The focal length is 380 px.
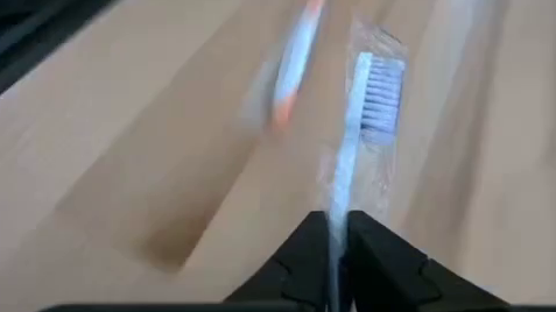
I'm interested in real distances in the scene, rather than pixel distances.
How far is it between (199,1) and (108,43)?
0.159 feet

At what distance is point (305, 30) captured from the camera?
18.7cm

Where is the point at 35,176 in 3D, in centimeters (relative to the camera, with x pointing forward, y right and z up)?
(12.9, -8.1, -0.7)

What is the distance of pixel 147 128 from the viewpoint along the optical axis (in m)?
0.145

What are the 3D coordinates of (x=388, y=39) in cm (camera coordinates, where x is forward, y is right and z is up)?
(19.9, 5.9, 6.3)

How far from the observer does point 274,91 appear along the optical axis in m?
0.165

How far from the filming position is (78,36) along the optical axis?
16.0cm

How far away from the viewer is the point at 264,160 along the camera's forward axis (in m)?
0.149

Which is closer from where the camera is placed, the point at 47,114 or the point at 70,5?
the point at 47,114

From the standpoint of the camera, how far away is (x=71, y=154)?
0.442 feet

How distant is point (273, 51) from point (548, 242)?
149 mm

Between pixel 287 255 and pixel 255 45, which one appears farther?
pixel 255 45

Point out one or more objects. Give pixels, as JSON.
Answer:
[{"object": "wrapped white toothbrush", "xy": [367, 107]}]

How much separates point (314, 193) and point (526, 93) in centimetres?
14.4

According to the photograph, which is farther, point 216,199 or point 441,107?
point 441,107

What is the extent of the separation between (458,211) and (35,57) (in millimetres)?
182

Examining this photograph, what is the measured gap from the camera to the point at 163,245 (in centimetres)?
12.6

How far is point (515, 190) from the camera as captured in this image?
166 millimetres
